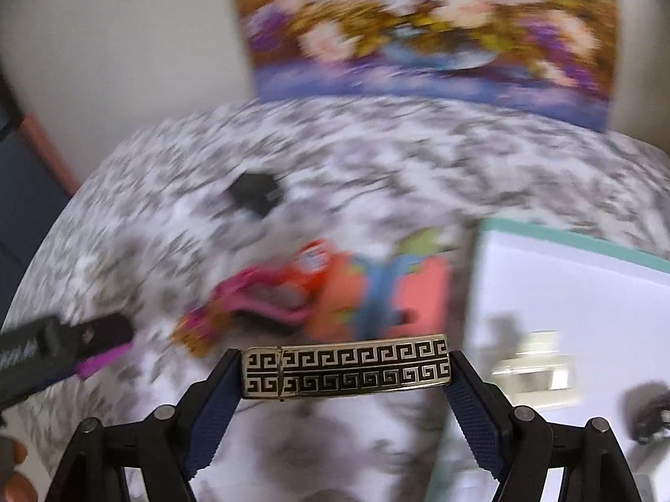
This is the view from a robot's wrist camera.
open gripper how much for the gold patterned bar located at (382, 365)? 0.8 in
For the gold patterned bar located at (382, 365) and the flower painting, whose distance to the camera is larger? the flower painting
